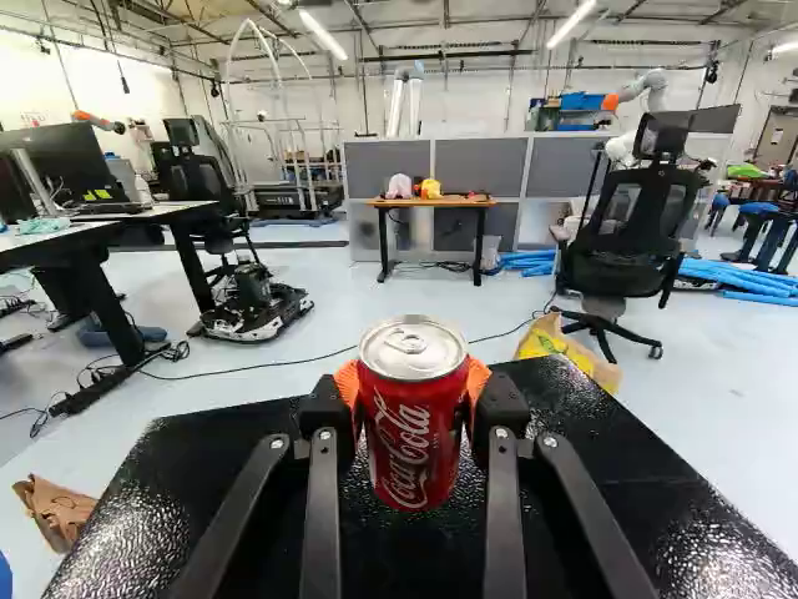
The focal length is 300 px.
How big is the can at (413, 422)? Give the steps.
Physical size ≈ 11.7 cm
Edges: (413, 315), (413, 509)
Size in the image = 509 − 315 = 194 px
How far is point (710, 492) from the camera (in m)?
0.223
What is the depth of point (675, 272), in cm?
151.4
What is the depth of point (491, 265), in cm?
273.6
